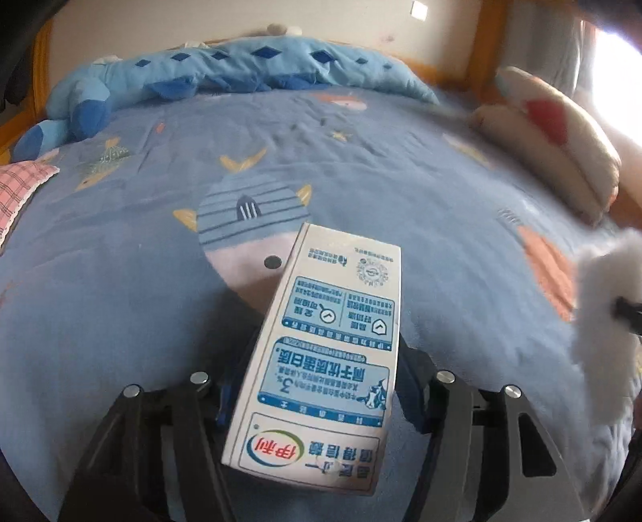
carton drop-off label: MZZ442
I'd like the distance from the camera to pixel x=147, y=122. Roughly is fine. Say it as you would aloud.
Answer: Three hundred sixty-seven millimetres
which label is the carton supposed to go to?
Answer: The carton should go to label MZZ442.
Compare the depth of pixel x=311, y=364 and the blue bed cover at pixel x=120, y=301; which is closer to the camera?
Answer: Pixel x=311, y=364
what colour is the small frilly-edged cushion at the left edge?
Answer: Pink with a check pattern
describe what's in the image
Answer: A black two-jaw gripper is at a white and blue milk carton with Chinese text, over a bed with a patterned cover, pillows and a long plush bolster.
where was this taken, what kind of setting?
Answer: It looks like a bedroom, with the camera looking over a bed.
